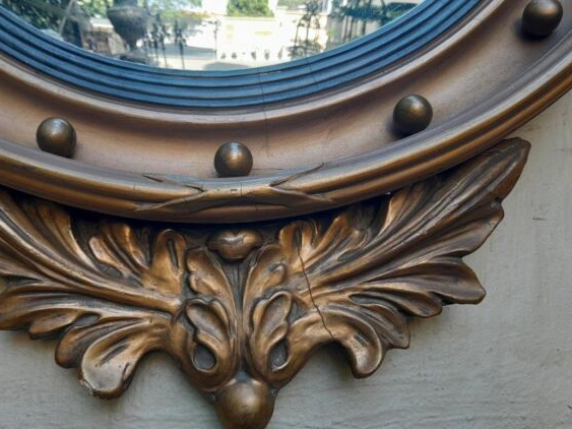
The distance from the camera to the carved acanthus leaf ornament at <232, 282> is 728 mm.
